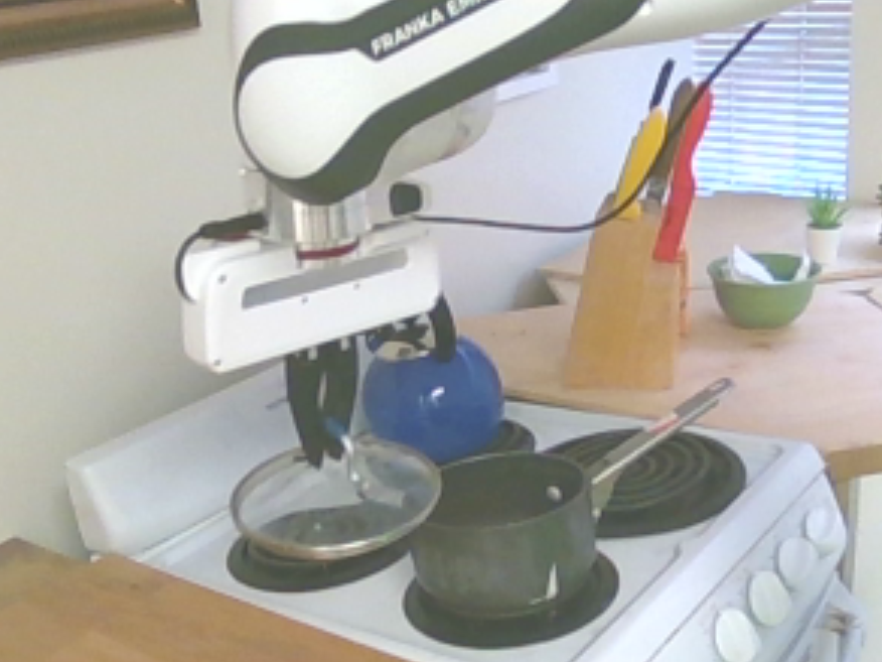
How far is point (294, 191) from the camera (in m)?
0.694
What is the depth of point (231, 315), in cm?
80.5
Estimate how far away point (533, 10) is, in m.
0.599
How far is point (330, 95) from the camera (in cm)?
65.0
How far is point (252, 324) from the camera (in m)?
0.818
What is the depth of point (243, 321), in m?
0.812
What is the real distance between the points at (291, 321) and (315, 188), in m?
0.170
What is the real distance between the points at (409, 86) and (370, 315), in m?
0.268
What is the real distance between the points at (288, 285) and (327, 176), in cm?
16.9
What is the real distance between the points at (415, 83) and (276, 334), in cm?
25.4
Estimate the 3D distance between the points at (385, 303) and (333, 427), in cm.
10.0
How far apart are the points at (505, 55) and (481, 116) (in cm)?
15.0
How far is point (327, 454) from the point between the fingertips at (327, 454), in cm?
1.4
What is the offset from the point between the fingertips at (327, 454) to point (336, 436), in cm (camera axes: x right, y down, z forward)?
0.9, -1.4, -1.2
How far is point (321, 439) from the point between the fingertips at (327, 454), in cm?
2.5
